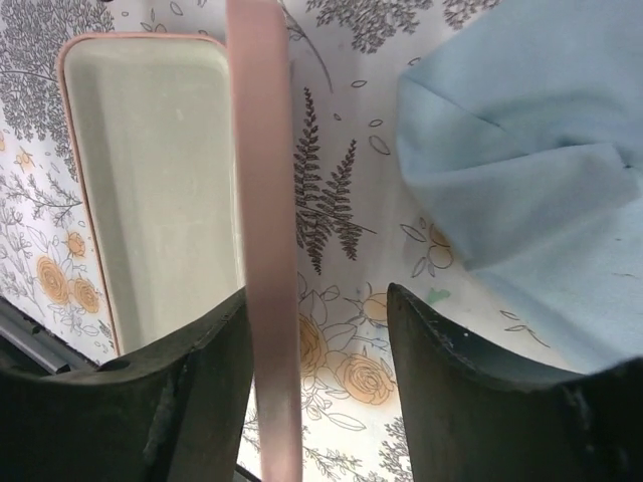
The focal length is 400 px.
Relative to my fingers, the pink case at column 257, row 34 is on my left.
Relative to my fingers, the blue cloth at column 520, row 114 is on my right.
